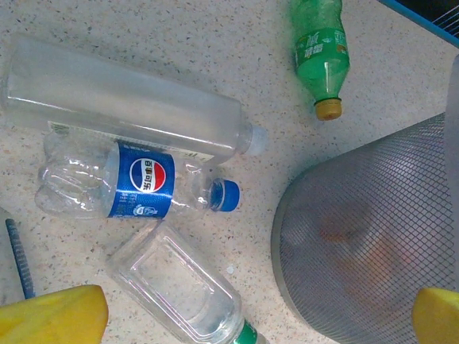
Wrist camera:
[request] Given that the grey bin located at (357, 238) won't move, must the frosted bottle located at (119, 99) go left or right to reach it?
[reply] right
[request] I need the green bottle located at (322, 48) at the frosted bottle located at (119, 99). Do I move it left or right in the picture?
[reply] left
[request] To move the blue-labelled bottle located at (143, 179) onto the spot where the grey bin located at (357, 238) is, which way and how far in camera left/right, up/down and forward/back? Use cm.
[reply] right by 16.0 centimetres, down by 4.5 centimetres, forward by 1.2 centimetres
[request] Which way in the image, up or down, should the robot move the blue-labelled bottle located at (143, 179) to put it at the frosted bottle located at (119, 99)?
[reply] up
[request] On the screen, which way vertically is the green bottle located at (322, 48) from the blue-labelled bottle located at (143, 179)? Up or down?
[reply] up
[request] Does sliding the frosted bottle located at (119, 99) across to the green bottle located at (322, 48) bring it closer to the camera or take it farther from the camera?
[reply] farther
